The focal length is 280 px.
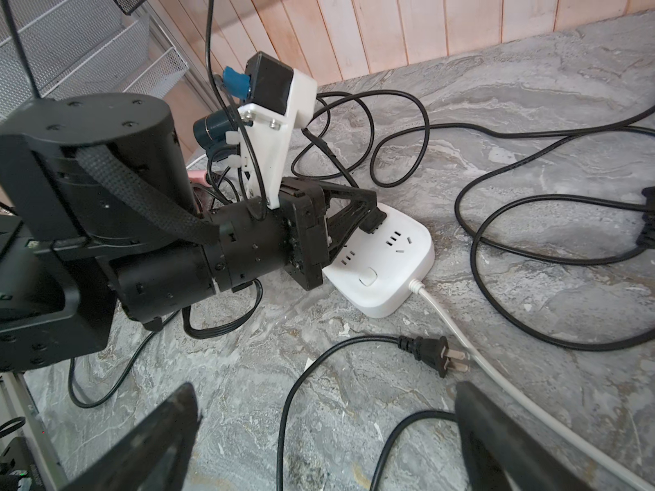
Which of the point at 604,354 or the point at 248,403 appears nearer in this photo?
the point at 604,354

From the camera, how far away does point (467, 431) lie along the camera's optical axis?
91 millimetres

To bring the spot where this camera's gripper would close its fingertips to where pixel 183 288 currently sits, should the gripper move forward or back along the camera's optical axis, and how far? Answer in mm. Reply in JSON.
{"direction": "forward", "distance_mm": 78}

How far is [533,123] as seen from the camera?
1.008 ft

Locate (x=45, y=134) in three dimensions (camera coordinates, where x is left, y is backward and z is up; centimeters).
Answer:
(11.4, -11.1, 4.2)

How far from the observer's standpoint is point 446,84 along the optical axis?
411 millimetres

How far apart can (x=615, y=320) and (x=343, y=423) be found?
0.215 meters

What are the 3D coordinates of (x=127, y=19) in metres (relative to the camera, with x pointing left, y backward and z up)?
(0.409, -0.558, 0.435)

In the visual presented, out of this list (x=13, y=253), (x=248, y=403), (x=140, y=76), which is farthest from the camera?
(x=140, y=76)

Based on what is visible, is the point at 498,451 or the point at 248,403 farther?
the point at 248,403

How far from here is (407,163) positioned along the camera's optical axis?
362mm

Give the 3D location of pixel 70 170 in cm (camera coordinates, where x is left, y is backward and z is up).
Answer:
(11.0, -11.7, 3.0)

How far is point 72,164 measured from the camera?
0.115m

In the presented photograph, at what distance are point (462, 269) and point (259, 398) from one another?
9.21 inches

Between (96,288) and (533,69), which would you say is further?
(533,69)

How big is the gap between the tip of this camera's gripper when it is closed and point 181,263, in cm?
12.3

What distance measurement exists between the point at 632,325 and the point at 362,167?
0.307 meters

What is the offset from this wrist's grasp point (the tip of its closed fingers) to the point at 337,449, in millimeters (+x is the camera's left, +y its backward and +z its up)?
(-8, -133, -108)

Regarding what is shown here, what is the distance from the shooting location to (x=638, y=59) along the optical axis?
0.291 metres

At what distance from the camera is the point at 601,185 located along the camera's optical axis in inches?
9.55

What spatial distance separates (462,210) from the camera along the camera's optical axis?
29.0 centimetres

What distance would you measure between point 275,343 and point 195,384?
0.367 ft

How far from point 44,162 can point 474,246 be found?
29.8cm

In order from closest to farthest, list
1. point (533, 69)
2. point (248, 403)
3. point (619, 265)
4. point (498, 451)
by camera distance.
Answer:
point (498, 451) < point (619, 265) < point (248, 403) < point (533, 69)

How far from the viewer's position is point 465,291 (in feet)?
0.812

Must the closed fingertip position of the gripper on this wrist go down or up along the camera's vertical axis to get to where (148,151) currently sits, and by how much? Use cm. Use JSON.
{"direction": "up", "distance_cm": 8.9}

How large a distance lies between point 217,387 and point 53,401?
1.094 feet
